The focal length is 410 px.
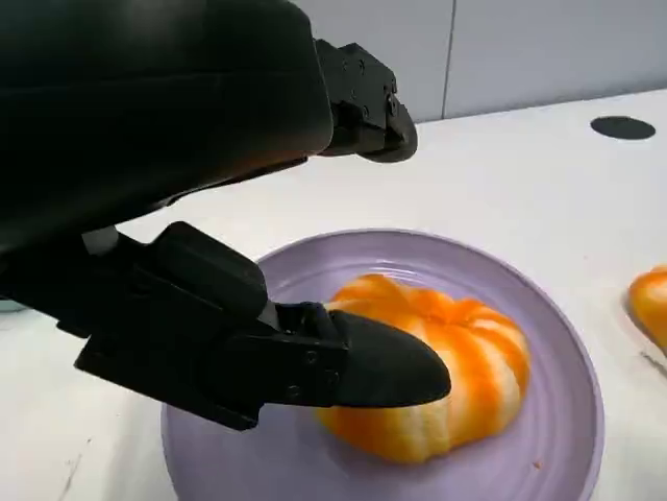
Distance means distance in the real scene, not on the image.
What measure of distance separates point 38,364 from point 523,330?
10.30 inches

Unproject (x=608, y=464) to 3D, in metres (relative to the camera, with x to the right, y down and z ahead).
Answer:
(0.105, 0.084, 0.159)

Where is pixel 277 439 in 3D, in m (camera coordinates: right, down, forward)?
(-0.027, 0.082, 0.179)

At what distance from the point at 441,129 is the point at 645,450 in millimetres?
303

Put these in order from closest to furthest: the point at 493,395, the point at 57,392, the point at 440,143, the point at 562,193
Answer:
the point at 493,395 → the point at 57,392 → the point at 562,193 → the point at 440,143

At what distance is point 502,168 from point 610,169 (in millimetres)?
80

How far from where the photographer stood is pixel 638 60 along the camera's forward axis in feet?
1.237

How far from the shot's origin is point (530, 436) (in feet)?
0.548

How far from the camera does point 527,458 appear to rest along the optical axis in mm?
161

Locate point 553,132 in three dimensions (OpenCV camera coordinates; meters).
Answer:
(0.194, -0.109, 0.368)

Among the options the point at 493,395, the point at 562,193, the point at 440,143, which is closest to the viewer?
the point at 493,395

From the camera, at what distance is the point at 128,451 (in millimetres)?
183

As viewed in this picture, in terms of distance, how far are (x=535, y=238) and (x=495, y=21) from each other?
192 millimetres

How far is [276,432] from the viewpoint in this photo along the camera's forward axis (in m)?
0.181

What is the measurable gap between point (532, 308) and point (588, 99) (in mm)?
308

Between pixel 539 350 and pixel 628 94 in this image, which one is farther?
pixel 628 94

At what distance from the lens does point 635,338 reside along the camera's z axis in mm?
200

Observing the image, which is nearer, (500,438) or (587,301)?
(500,438)

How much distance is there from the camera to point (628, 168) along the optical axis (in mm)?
314

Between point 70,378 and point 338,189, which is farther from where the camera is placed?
point 338,189

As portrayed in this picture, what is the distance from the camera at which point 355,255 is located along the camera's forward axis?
0.800 ft

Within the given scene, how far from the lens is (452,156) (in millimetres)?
353

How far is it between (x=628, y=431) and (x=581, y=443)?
30 millimetres
